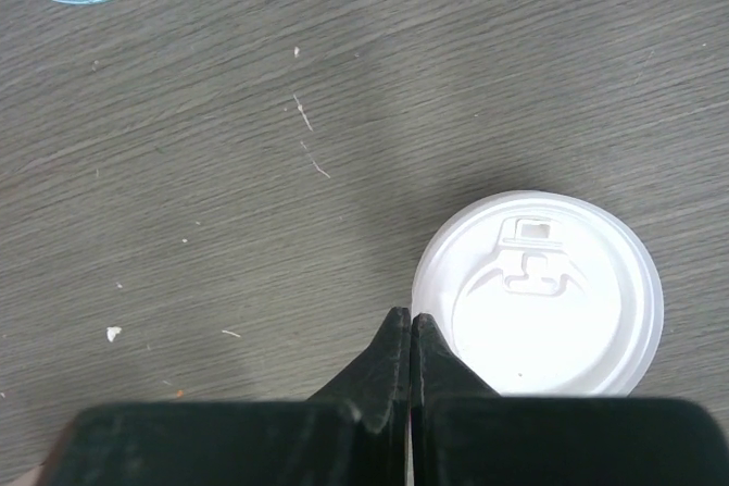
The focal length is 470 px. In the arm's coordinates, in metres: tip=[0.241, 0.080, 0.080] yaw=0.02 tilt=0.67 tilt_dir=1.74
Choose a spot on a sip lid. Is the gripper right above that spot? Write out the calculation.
Sip lid: at (537, 283)
Where the gripper would land: (422, 298)
Error right in the image ≈ 0.042 m
Error up in the image ≈ 0.006 m
Image right, in the arm's axes = (cos(yaw), sin(yaw)) = (cos(0.02), sin(0.02)) = (1.000, 0.020)
Image up, in the arm's axes = (-sin(yaw), cos(yaw)) = (-0.020, 1.000)
Move = error right * image right + error up * image up = 0.042 * (1.000, 0.020) + 0.006 * (-0.020, 1.000) = (0.042, 0.007) m
Goal = tip + move = (0.241, 0.080) + (0.042, 0.007) = (0.283, 0.087) m
Length of the move = sqrt(0.042^2 + 0.007^2) = 0.043 m
Lined up (within 0.02 m)? 0.043 >= 0.02, so no
